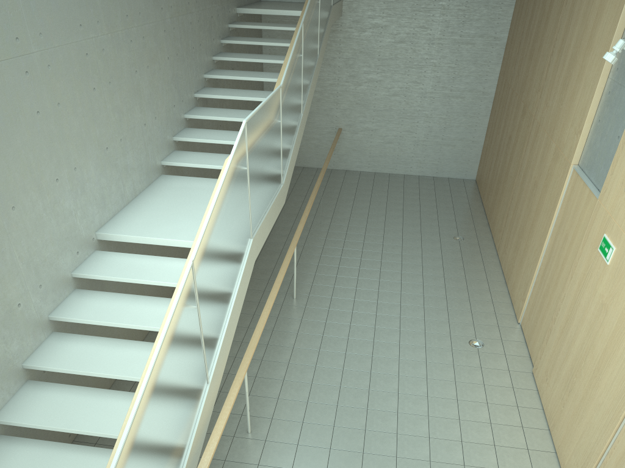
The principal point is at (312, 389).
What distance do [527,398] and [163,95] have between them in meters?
5.52

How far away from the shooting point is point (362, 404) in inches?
220

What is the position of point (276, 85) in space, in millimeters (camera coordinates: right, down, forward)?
(-403, -3428, 5851)

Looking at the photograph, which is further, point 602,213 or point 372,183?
point 372,183

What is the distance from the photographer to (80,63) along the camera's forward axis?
449cm

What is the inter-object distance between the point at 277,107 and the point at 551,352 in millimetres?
3857

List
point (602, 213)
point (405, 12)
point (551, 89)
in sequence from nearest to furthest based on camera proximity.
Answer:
point (602, 213)
point (551, 89)
point (405, 12)

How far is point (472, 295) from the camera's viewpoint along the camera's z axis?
7.48 m

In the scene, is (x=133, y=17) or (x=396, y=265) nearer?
(x=133, y=17)

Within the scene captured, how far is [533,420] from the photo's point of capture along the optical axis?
5.47 m

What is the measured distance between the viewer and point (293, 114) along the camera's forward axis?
624cm

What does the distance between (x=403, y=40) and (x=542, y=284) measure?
6727 millimetres

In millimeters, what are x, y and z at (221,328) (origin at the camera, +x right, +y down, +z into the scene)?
(-739, -497, 4227)

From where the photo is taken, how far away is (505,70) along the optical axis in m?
9.55

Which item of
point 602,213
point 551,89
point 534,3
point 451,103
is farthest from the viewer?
point 451,103

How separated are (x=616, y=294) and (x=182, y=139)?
210 inches

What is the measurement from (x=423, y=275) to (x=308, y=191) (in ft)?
13.0

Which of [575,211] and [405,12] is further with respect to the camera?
[405,12]

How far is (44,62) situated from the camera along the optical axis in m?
4.03

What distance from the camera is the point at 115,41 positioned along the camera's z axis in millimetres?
4993

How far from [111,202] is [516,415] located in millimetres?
4748

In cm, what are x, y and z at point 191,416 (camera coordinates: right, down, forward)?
(-87, 20, 372)

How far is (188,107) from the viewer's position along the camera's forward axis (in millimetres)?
6966
